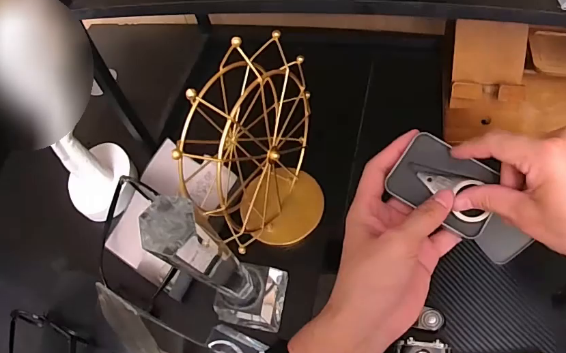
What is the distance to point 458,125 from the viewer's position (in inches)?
18.59

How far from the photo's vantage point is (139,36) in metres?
1.030

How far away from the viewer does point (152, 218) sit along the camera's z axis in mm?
270

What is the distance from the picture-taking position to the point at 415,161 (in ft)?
1.065

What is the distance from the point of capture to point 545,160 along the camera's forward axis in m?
0.218

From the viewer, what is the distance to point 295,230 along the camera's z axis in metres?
0.461

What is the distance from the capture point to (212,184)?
49.8 centimetres

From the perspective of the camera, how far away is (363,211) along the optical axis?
31.7 centimetres
